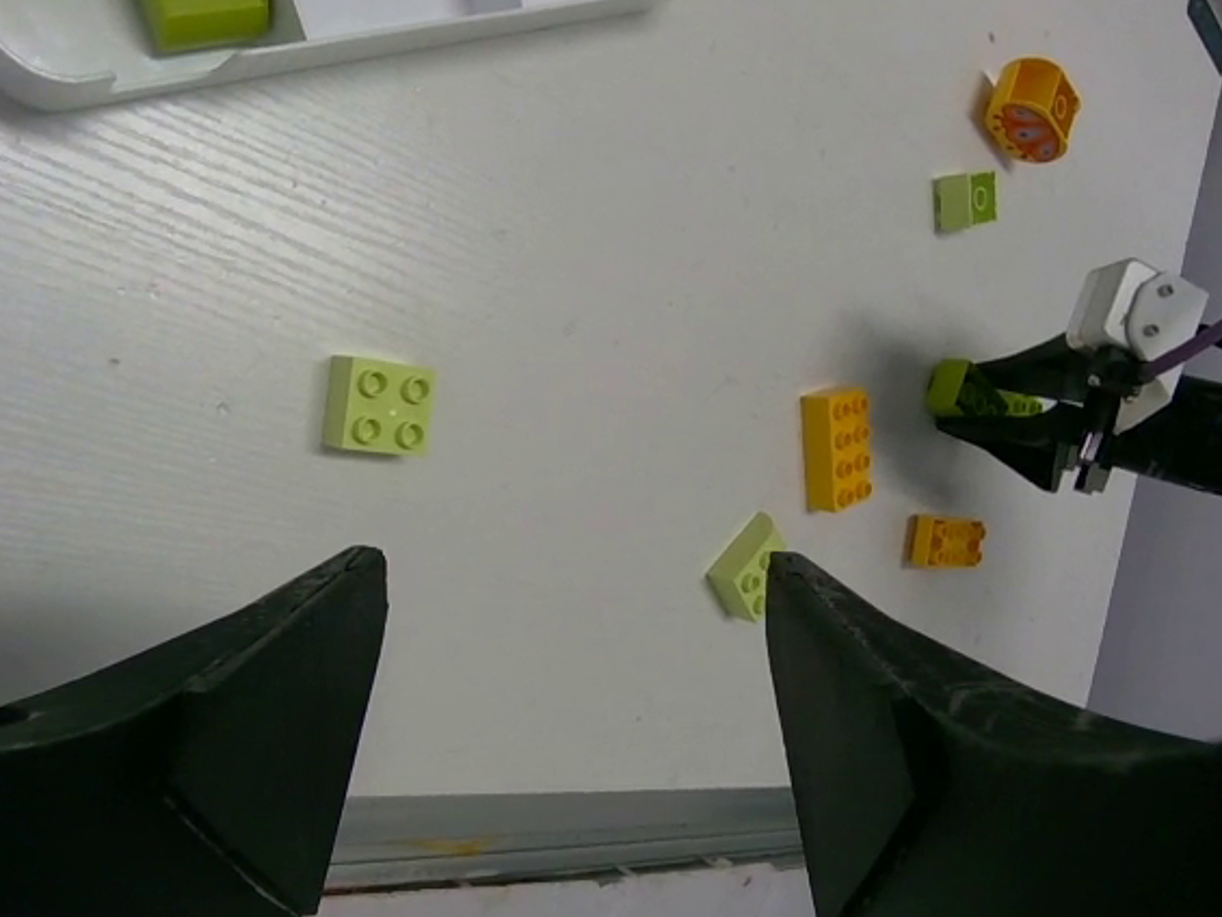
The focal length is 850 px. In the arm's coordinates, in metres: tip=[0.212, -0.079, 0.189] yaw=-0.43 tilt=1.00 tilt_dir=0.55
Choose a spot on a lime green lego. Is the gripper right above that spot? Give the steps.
Lime green lego: pixel (381, 401)
Where the gripper would land: (244, 477)
Error right in the picture ≈ 0.040 m
Error up in the picture ≈ 0.026 m
Picture right, in the arm's axes = (cos(yaw), sin(yaw)) = (cos(-0.43), sin(-0.43)) = (0.909, -0.417)
Picture up, in the arm's axes = (-sin(yaw), cos(yaw)) = (0.417, 0.909)
Move = error right × picture right + error up × picture up = 0.040 × (0.909, -0.417) + 0.026 × (0.417, 0.909) = (0.047, 0.007) m
Target = tip + move = (0.212, -0.079) + (0.047, 0.007) = (0.259, -0.072) m
Length of the move = √(0.047² + 0.007²) = 0.048 m
Lined up (within 0.02 m)? 0.048 ≥ 0.02, so no
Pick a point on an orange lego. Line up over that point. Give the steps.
Orange lego: pixel (838, 431)
Where the gripper would land: (244, 477)
Error right in the picture ≈ 0.297 m
Error up in the picture ≈ 0.007 m
Picture right, in the arm's axes = (cos(yaw), sin(yaw)) = (cos(-0.43), sin(-0.43)) = (0.909, -0.417)
Picture up, in the arm's axes = (-sin(yaw), cos(yaw)) = (0.417, 0.909)
Move = error right × picture right + error up × picture up = 0.297 × (0.909, -0.417) + 0.007 × (0.417, 0.909) = (0.273, -0.117) m
Target = tip + move = (0.212, -0.079) + (0.273, -0.117) = (0.485, -0.196) m
Length of the move = √(0.273² + (-0.117)²) = 0.297 m
Lined up already (within 0.02 m)? 0.297 ≥ 0.02, so no
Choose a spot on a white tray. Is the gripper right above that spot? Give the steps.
White tray: pixel (52, 31)
Where the gripper would land: (244, 477)
Error right in the picture ≈ -0.050 m
Error up in the picture ≈ 0.130 m
Picture right, in the arm's axes = (cos(yaw), sin(yaw)) = (cos(-0.43), sin(-0.43)) = (0.909, -0.417)
Picture up, in the arm's axes = (-sin(yaw), cos(yaw)) = (0.417, 0.909)
Move = error right × picture right + error up × picture up = -0.050 × (0.909, -0.417) + 0.130 × (0.417, 0.909) = (0.009, 0.139) m
Target = tip + move = (0.212, -0.079) + (0.009, 0.139) = (0.221, 0.060) m
Length of the move = √(0.009² + 0.139²) = 0.139 m
Lined up (within 0.02 m)? 0.139 ≥ 0.02, so no
